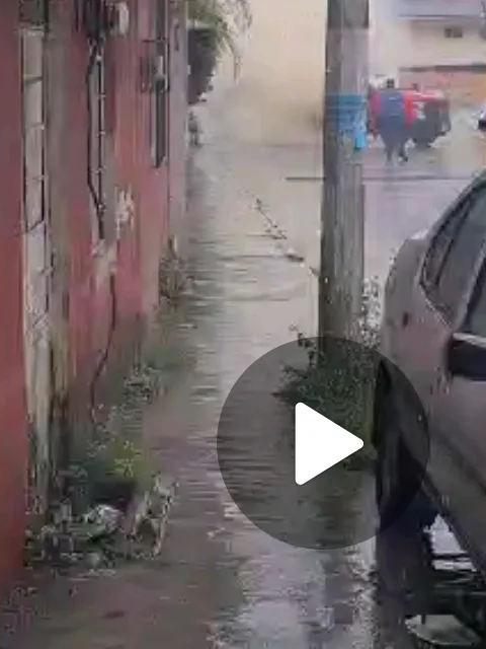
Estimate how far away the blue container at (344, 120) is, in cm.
1010.2
